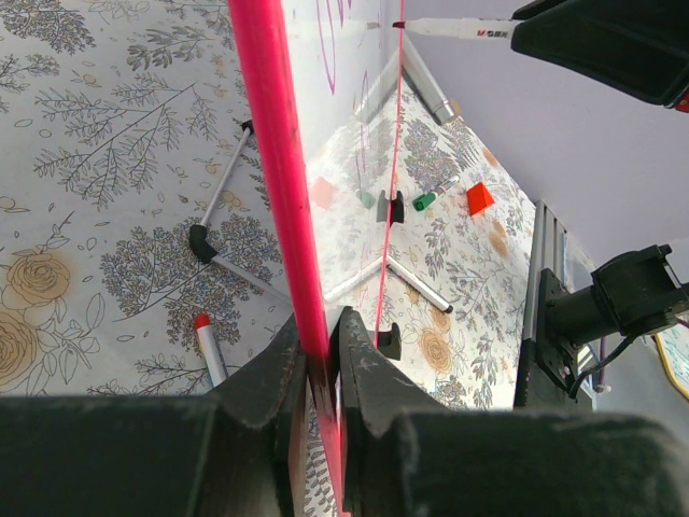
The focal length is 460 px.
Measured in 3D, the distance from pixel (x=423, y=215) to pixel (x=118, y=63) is 33.0 centimeters.
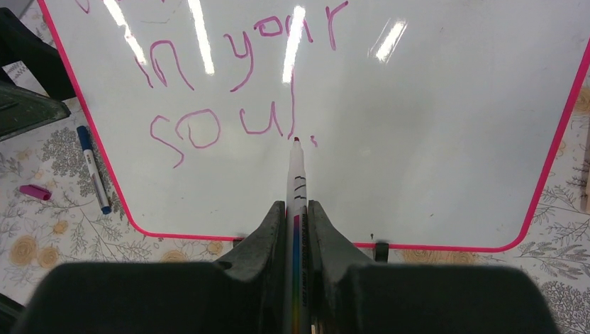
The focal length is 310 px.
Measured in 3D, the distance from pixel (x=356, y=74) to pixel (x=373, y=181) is 10.0 centimeters.
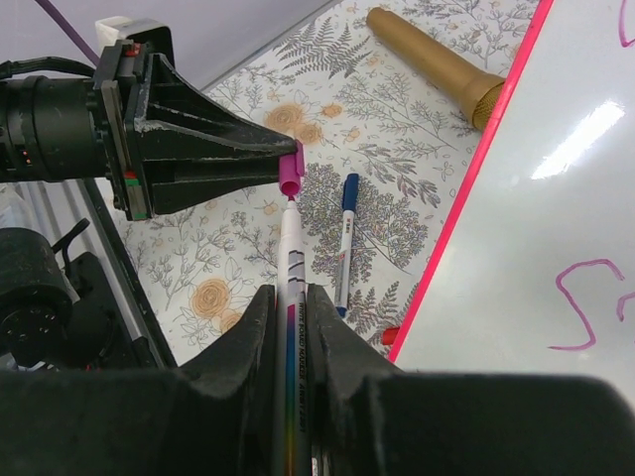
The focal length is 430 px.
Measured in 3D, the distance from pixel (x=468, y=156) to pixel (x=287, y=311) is 33.3 centimeters.
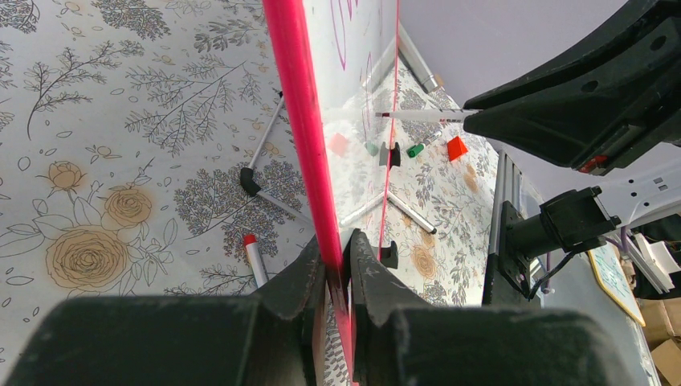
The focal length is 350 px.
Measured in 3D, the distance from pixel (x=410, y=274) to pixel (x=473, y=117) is 20.1 centimeters.
